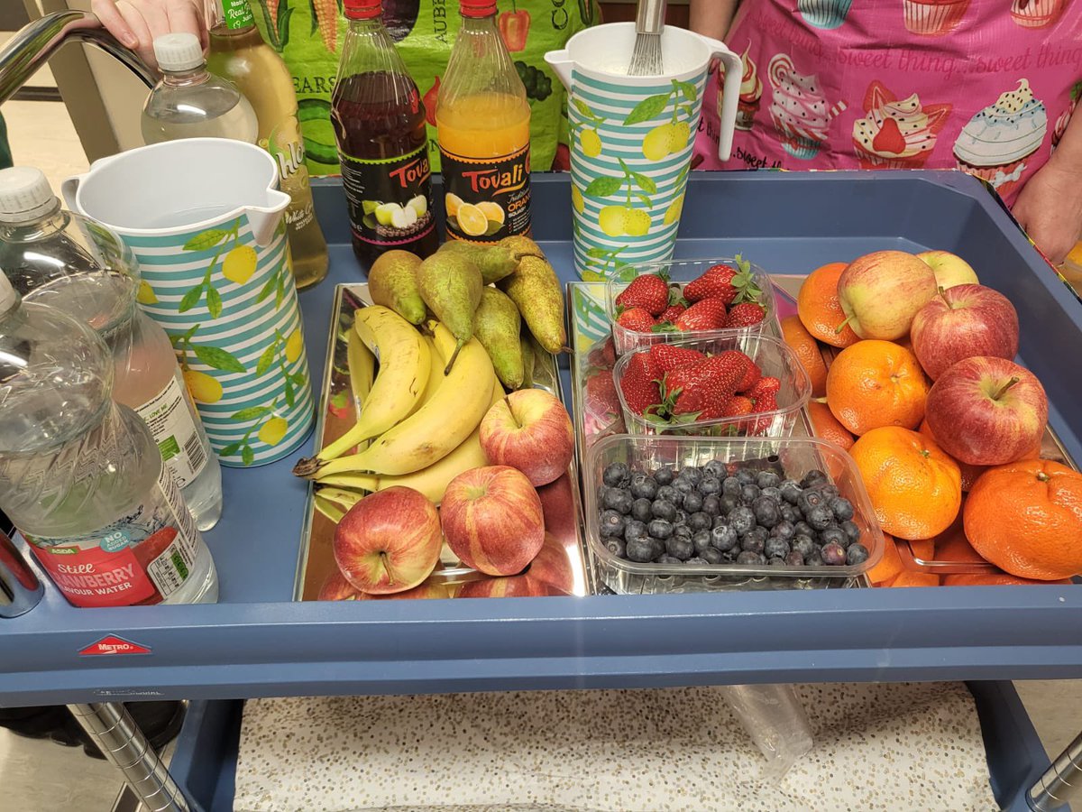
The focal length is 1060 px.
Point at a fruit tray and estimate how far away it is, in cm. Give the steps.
Location: (449, 565)
Endpoints: (319, 407), (588, 594)
Size in the image = sqrt((588 - 319)^2 + (594 - 407)^2) = 328 px
Real size ≈ 21.5 cm
Distance = focal length * real size / size in the image = 1060 * 21.5 / 328 = 69.5 cm
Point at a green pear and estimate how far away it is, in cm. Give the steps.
Location: (451, 293)
Endpoints: (442, 251), (450, 370)
Size in the image = sqrt((450 - 442)^2 + (370 - 251)^2) = 119 px
Real size ≈ 8.4 cm
Distance = focal length * real size / size in the image = 1060 * 8.4 / 119 = 74.8 cm
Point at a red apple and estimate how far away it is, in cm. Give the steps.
Location: (986, 410)
Endpoints: (927, 408), (1048, 413)
Size in the image = sqrt((1048 - 927)^2 + (413 - 408)^2) = 121 px
Real size ≈ 7.7 cm
Distance = focal length * real size / size in the image = 1060 * 7.7 / 121 = 67.5 cm
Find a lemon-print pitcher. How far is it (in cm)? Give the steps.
Location: (215, 281)
Endpoints: (160, 145), (283, 454)
Size in the image = sqrt((283 - 160)^2 + (454 - 145)^2) = 333 px
Real size ≈ 21.0 cm
Distance = focal length * real size / size in the image = 1060 * 21.0 / 333 = 66.8 cm
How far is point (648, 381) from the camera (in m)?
0.731
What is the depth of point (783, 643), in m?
0.617
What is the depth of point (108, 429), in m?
0.584
